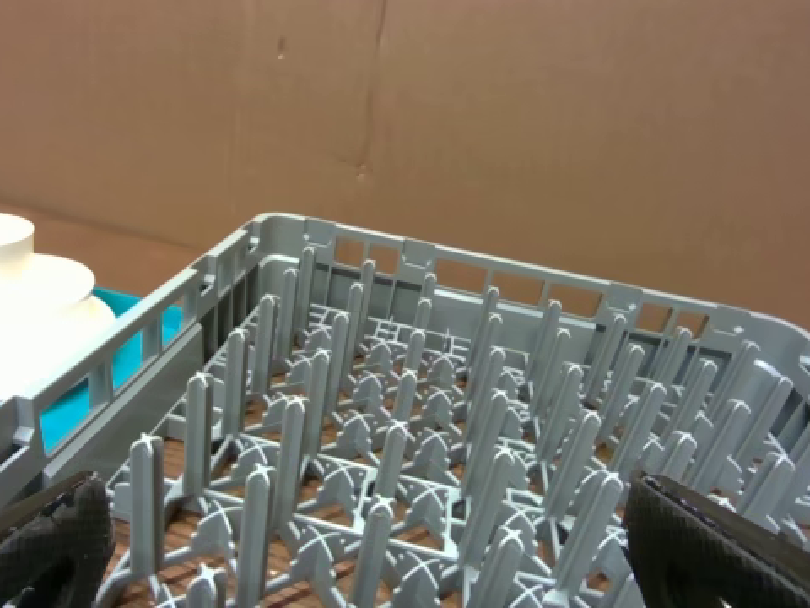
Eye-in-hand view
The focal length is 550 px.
approach-axis distance from the gripper tips to the round white plate at column 19, row 355 (centimeters) = 24.7
hand lateral shift for the round white plate at column 19, row 355 (centimeters; use signs: + is right) = -23.8
